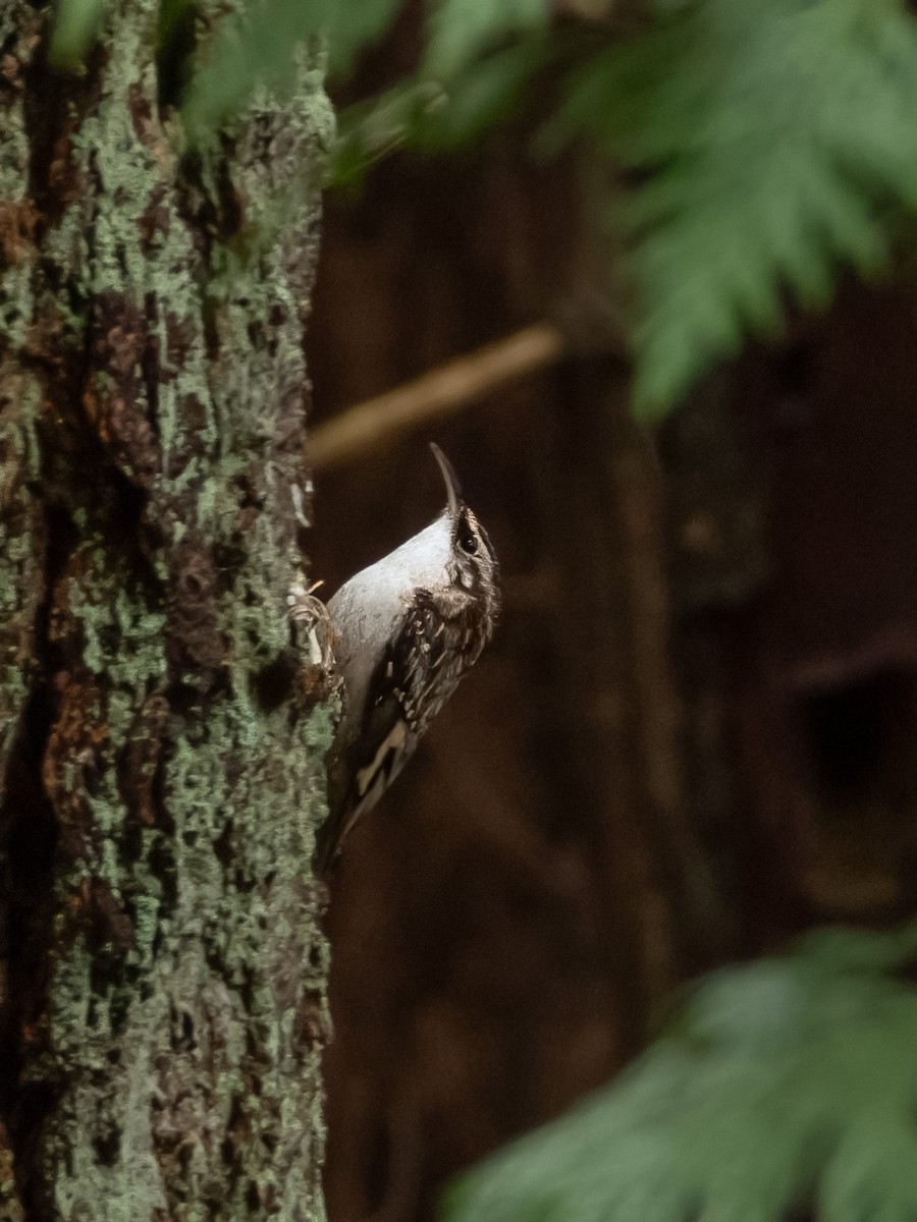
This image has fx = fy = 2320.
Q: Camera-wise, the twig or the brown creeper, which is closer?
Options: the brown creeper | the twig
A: the brown creeper
